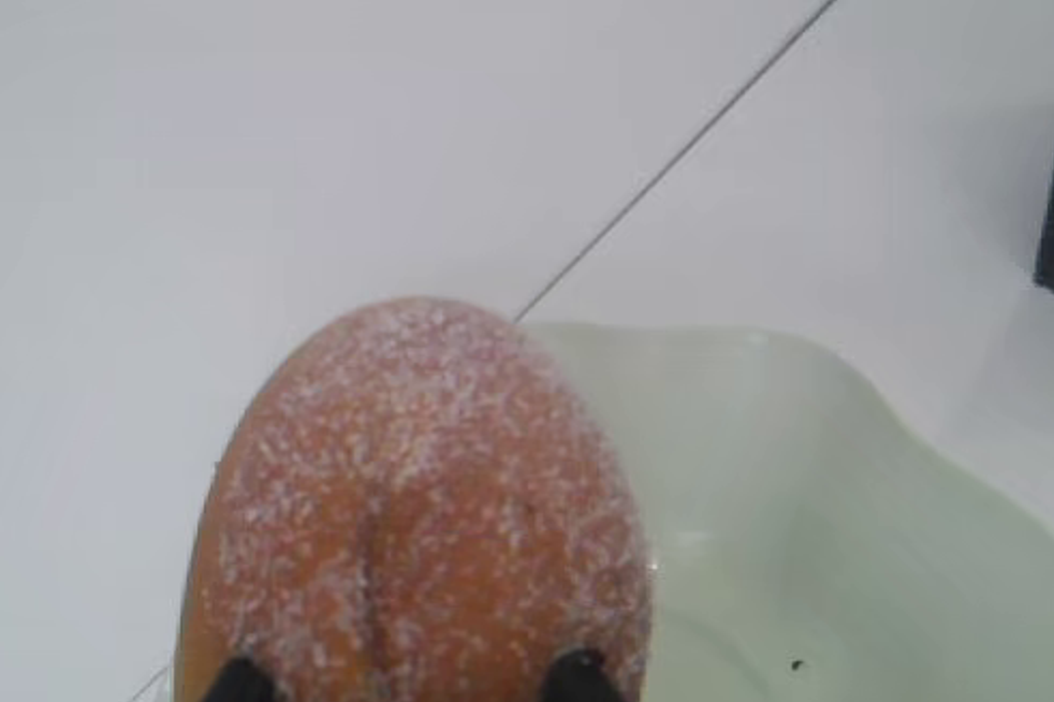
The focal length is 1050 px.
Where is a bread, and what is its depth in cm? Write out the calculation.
Pixel: (421, 527)
Endpoints: (179, 654), (645, 654)
Span in the image = 645 - 179 = 466 px
Actual span ≈ 5.3 cm
Depth = focal length · actual span / span in the image = 1050 · 5.3 / 466 = 11.9 cm
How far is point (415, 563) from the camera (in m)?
0.110
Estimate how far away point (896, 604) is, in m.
0.271
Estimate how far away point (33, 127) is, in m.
0.486
